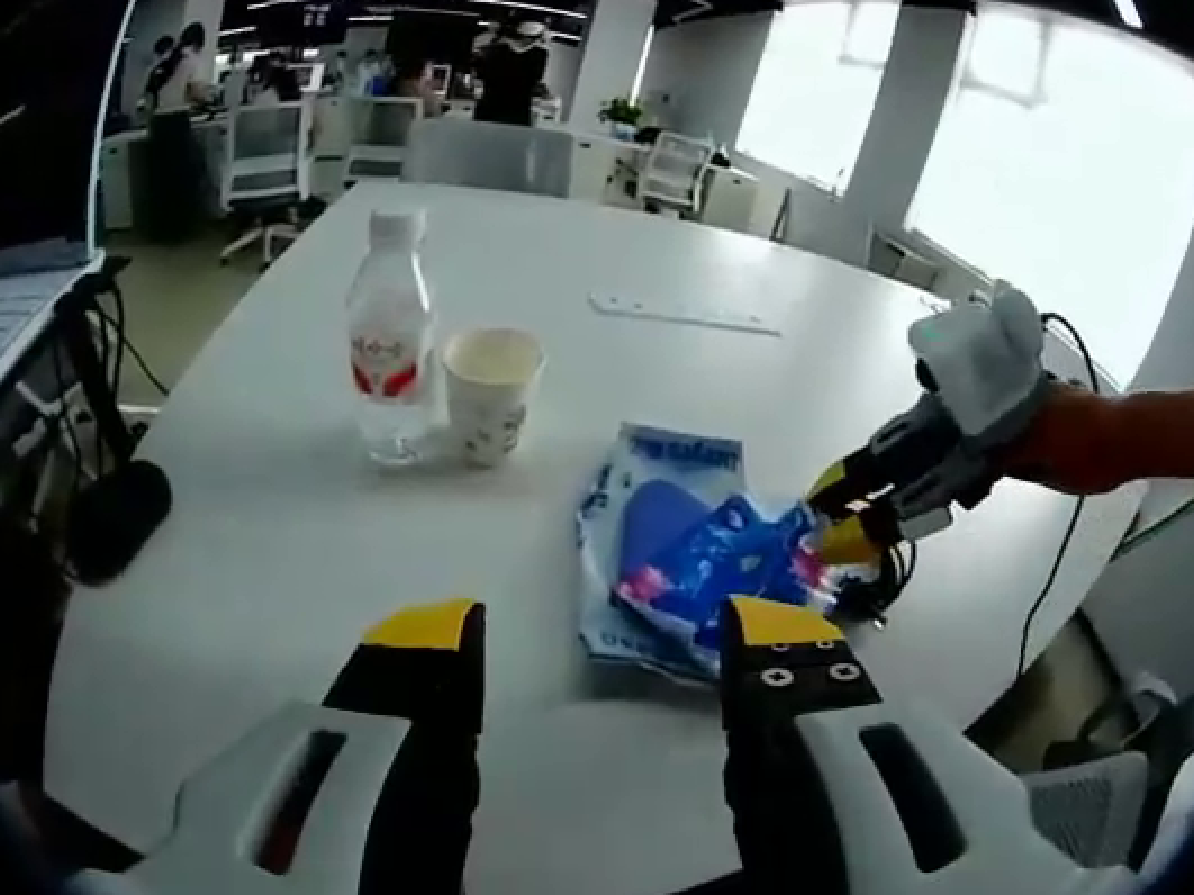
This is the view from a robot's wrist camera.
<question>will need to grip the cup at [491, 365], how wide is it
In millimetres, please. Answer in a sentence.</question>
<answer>The width of the cup at [491, 365] is 54 mm.</answer>
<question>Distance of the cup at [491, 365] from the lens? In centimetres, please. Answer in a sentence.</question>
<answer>Relative to the camera, the cup at [491, 365] sits at a depth of 32 cm.</answer>
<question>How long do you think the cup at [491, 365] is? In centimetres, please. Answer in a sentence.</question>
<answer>At full length, the cup at [491, 365] measures close to 10 cm.</answer>
